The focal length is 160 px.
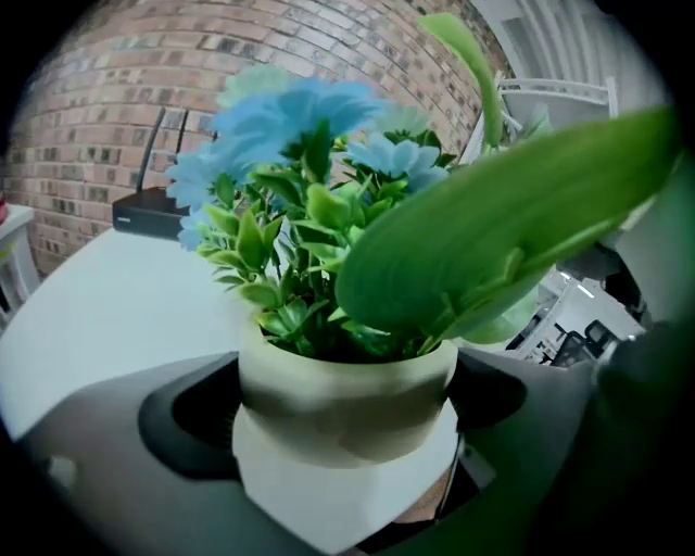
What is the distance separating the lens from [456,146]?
545mm

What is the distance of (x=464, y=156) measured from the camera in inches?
20.99

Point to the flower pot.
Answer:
(344, 402)
